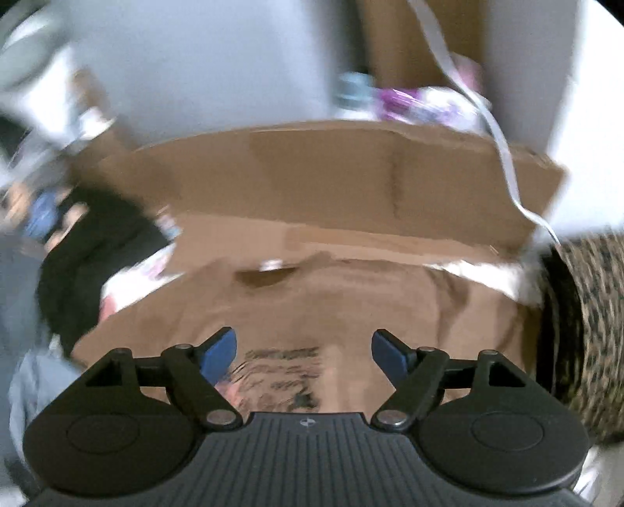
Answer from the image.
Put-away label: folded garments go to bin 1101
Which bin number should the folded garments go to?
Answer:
Bin 1101
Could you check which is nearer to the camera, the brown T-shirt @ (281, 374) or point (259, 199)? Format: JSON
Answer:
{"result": "brown T-shirt @ (281, 374)"}
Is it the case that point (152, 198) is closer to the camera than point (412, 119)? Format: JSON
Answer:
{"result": false}
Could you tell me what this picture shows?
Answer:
A black gripper with two blue-tipped fingers is held over a brown garment with a printed design, in front of a cardboard box and surrounded by other fabric items.
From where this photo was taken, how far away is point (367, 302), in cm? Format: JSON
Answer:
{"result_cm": 42.6}
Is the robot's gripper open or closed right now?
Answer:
Open
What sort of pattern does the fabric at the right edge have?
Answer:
A dark and tan mottled, animal-like print
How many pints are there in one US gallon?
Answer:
8 pints
